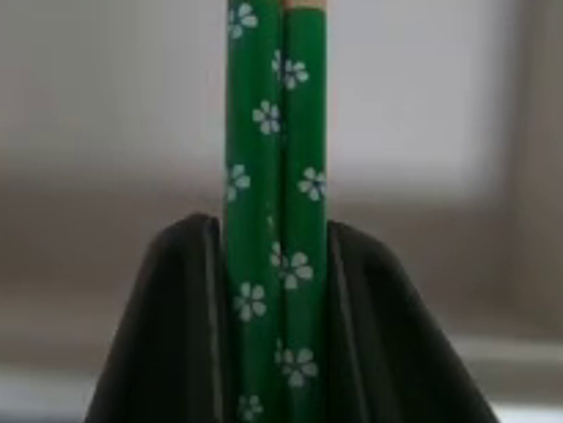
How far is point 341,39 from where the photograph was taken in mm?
526

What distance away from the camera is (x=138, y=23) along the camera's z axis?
1.759ft

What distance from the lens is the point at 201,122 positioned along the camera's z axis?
538 mm

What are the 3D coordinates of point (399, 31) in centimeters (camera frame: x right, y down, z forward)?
(6.5, -10.2, 52.6)

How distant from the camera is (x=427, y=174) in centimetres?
52.9

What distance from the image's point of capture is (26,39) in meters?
0.529

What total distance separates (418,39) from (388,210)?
98 millimetres

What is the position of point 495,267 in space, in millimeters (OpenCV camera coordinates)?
(121, 33, 527)

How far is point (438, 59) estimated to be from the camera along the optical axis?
1.728 ft

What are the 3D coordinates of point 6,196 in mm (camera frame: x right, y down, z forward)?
(-167, -9, 531)

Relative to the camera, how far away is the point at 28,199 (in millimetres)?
533

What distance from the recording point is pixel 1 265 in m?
0.535

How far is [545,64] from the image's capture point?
493 millimetres

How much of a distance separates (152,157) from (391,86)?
146 mm
